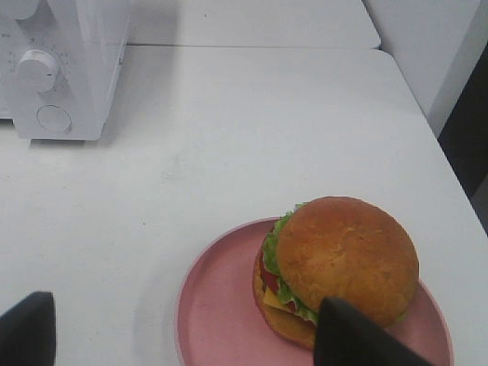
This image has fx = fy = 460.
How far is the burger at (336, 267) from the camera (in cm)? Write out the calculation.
Physical size ≈ 12.2 cm
Endpoints: (254, 291), (413, 245)
Size in pixels = sqrt((413 - 254)^2 + (291 - 245)^2) = 166 px
Depth = focal length * physical size / size in pixels = 460 * 12.2 / 166 = 33.8 cm
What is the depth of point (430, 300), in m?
0.371
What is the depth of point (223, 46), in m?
0.700
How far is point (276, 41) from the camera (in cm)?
70.7
